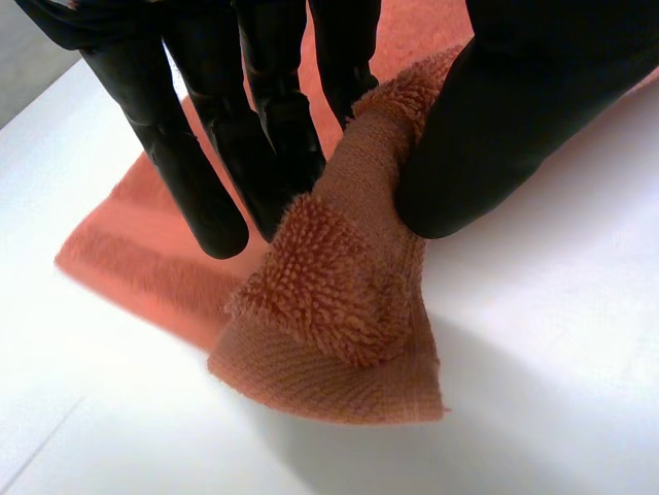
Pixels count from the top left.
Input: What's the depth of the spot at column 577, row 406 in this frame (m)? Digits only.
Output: 0.16
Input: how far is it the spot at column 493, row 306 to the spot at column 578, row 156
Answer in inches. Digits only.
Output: 4
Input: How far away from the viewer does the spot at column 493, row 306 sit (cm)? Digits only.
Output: 19
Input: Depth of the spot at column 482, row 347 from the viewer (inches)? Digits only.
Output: 7
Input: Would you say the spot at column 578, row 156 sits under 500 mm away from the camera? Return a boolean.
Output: true
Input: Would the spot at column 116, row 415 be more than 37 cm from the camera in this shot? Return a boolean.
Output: false
